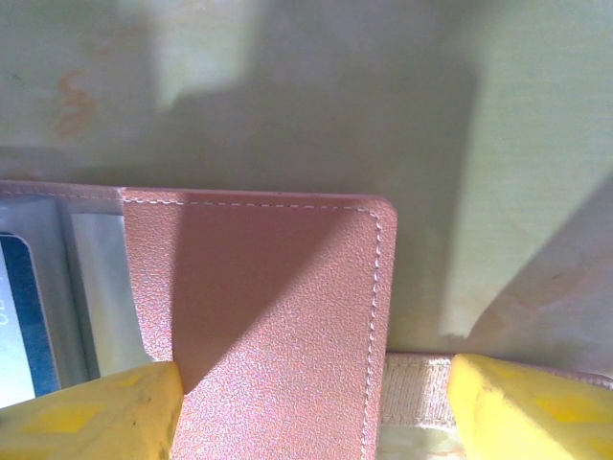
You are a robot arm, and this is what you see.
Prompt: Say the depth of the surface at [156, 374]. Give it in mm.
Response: 82 mm

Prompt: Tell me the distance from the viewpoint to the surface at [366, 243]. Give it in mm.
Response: 77 mm

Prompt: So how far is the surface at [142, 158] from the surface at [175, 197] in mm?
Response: 15 mm

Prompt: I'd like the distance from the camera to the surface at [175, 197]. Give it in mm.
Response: 78 mm

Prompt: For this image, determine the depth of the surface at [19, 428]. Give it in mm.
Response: 62 mm

